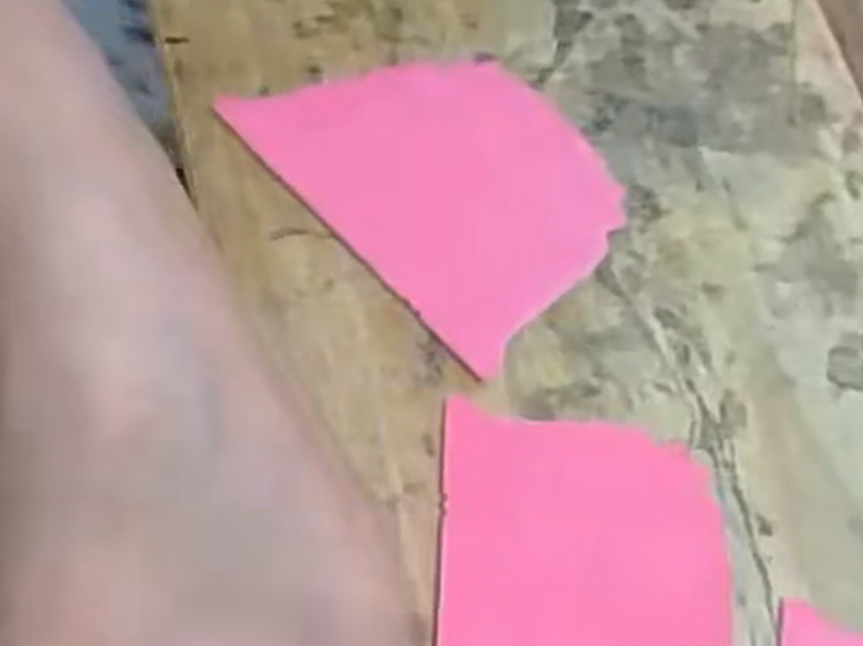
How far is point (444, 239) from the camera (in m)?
0.423
